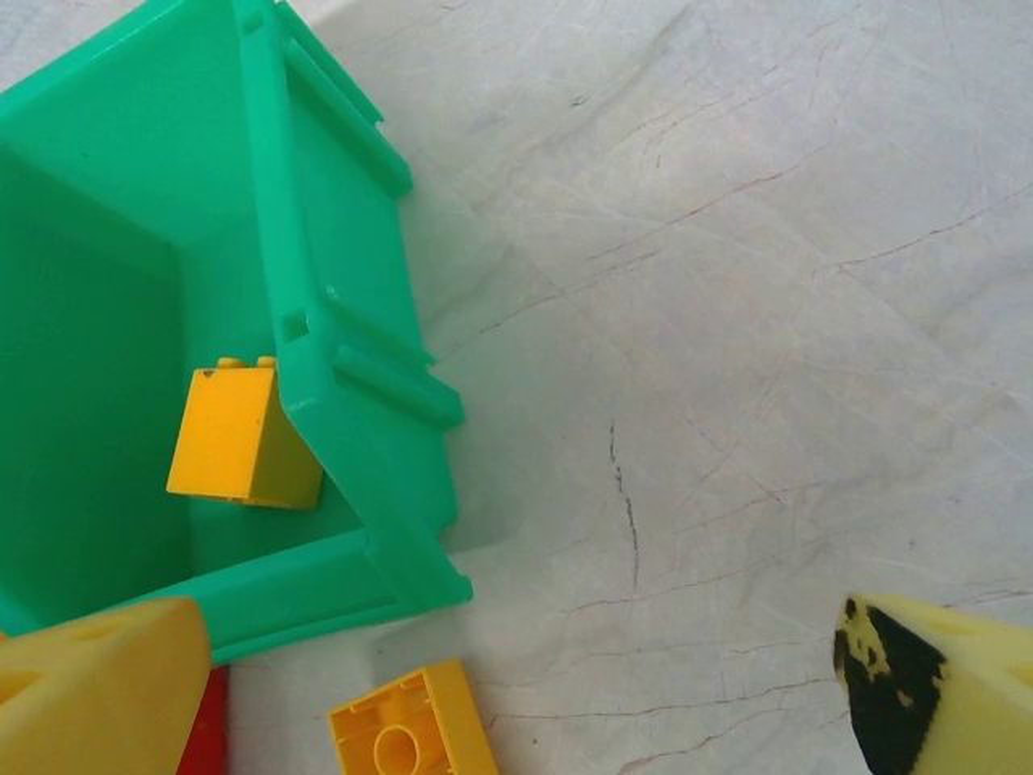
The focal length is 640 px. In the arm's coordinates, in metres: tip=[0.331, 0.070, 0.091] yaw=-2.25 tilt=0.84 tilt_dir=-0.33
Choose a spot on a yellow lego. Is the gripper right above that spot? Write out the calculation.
Yellow lego: at (242, 452)
Spot straight below the gripper: (628, 615)
Offset right in the picture ~ -0.101 m
Offset up in the picture ~ 0.044 m
Picture right, in the arm's axes = (cos(yaw), sin(yaw)) = (cos(-2.25), sin(-2.25)) = (-0.628, -0.778)
Picture up, in the arm's axes = (-sin(yaw), cos(yaw)) = (0.778, -0.628)
Move = offset right * picture right + offset up * picture up = -0.101 * (-0.628, -0.778) + 0.044 * (0.778, -0.628) = (0.098, 0.051) m
Target = tip + move = (0.331, 0.070) + (0.098, 0.051) = (0.429, 0.121) m
Distance to move = sqrt(0.098**2 + 0.051**2) = 0.110 m
Lined up (within 0.02 m)? 0.110 >= 0.02, so no
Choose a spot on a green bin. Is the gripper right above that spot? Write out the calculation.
Green bin: at (202, 181)
Spot straight below the gripper: (628, 615)
Offset right in the picture ~ -0.140 m
Offset up in the picture ~ 0.150 m
Picture right, in the arm's axes = (cos(yaw), sin(yaw)) = (cos(-2.25), sin(-2.25)) = (-0.628, -0.778)
Picture up, in the arm's axes = (-sin(yaw), cos(yaw)) = (0.778, -0.628)
Move = offset right * picture right + offset up * picture up = -0.140 * (-0.628, -0.778) + 0.150 * (0.778, -0.628) = (0.205, 0.015) m
Target = tip + move = (0.331, 0.070) + (0.205, 0.015) = (0.536, 0.085) m
Distance to move = sqrt(0.205**2 + 0.015**2) = 0.206 m
Lined up (within 0.02 m)? 0.206 >= 0.02, so no
